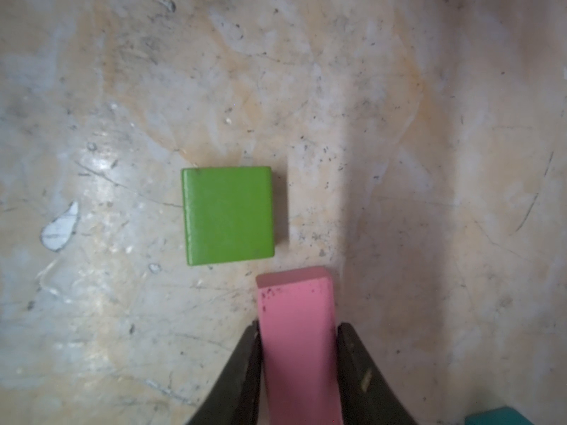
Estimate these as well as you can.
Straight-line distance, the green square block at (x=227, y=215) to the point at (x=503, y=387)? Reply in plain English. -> The distance is about 17 cm.
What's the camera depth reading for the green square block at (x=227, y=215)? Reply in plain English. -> 8 cm from the camera.
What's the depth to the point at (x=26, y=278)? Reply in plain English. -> Looks like 8 cm.
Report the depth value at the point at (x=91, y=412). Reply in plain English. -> 9 cm, roughly.
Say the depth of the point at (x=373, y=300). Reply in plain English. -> I'd estimate 11 cm.
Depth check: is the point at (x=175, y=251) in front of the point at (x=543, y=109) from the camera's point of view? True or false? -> True
